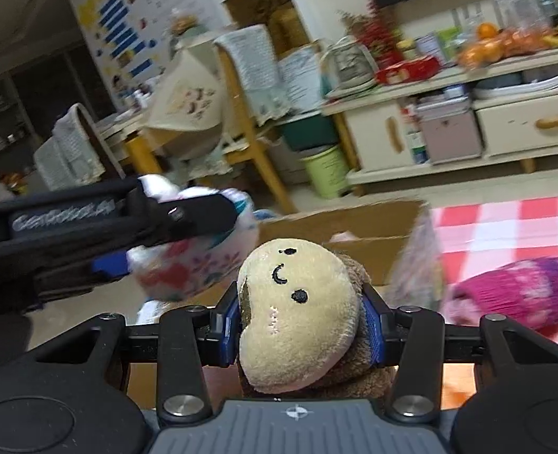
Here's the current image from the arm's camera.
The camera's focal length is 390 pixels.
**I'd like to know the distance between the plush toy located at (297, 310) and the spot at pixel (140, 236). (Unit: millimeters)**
66 mm

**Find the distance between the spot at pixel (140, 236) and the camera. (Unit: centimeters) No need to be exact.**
13 cm

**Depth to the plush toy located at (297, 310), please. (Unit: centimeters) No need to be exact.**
10 cm

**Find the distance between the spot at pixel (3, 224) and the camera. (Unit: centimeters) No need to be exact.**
10 cm

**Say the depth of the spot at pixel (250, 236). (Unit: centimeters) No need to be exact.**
20 cm

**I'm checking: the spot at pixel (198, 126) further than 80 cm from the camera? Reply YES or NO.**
YES

